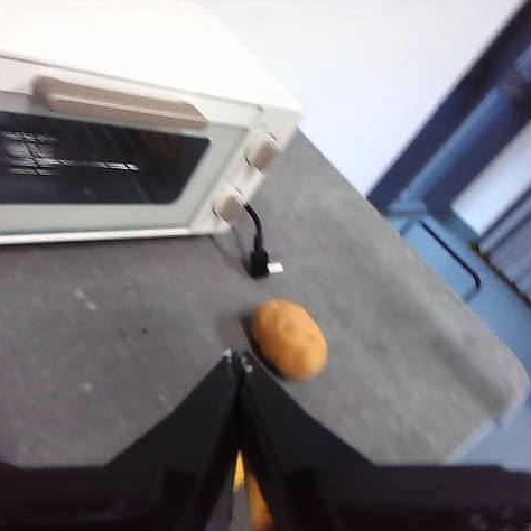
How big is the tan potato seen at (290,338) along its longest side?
~9.0 cm
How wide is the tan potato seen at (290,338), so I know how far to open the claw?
~6.2 cm
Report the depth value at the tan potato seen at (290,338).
~50.9 cm
